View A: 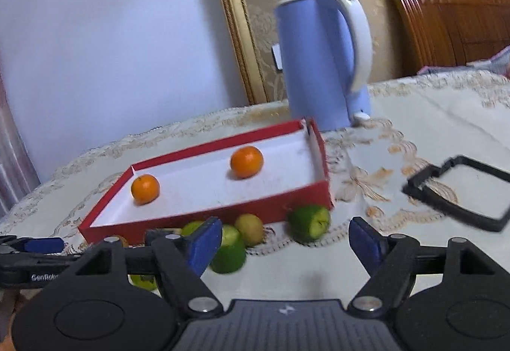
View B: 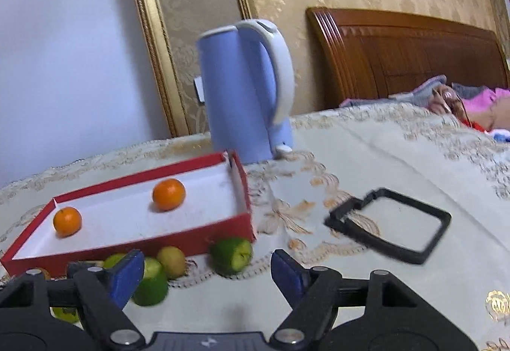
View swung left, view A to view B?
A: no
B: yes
A

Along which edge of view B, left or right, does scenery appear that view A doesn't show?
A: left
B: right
B

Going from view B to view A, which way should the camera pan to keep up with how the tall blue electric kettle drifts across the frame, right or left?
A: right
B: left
A

